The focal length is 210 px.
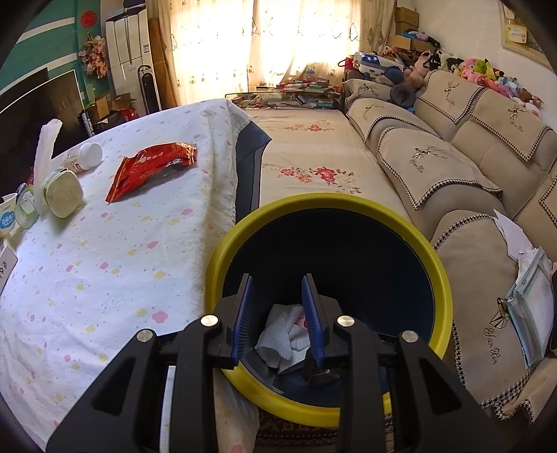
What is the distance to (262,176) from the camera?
110.3 cm

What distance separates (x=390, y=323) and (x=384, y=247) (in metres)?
0.095

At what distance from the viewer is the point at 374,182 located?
106.8 cm

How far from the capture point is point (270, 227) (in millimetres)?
233

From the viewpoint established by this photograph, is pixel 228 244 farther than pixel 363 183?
No

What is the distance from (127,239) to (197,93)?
2.825 meters

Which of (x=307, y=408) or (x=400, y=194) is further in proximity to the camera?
(x=400, y=194)

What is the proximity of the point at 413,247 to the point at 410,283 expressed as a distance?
0.131 feet

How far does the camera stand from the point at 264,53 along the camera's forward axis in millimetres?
1915

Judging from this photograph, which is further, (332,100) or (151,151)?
(332,100)

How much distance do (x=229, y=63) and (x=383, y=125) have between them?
2.015 meters

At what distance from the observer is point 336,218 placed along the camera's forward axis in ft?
0.803

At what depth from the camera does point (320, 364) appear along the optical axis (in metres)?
0.065

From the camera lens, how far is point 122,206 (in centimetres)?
17.3

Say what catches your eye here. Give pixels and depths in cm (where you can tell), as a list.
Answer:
- white tissue [278, 338]: 29.9 cm
- yellow-rimmed bin [334, 206]: 24.0 cm
- sofa [470, 157]
- black tray [320, 373]
- small white bottle [85, 155]
- red wrapper [149, 167]: 19.1 cm

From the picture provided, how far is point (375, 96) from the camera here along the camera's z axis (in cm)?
144.8

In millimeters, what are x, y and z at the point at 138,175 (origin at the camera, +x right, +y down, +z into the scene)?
(-145, -55, 186)

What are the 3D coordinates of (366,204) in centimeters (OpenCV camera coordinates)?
(10.2, -2.6, 22.9)
